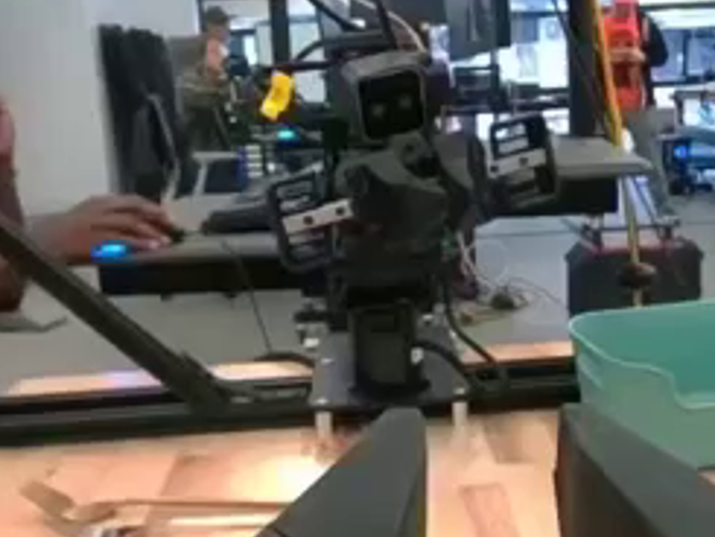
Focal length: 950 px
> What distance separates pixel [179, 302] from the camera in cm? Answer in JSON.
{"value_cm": 127}
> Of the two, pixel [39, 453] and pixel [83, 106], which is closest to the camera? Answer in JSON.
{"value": "pixel [39, 453]"}
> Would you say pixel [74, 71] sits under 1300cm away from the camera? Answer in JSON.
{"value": true}
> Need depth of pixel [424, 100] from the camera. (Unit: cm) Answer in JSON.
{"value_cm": 60}
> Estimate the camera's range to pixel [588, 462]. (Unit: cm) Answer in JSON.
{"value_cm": 9}
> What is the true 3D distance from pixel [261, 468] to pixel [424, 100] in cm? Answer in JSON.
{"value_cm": 28}
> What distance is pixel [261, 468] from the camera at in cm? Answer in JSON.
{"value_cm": 68}
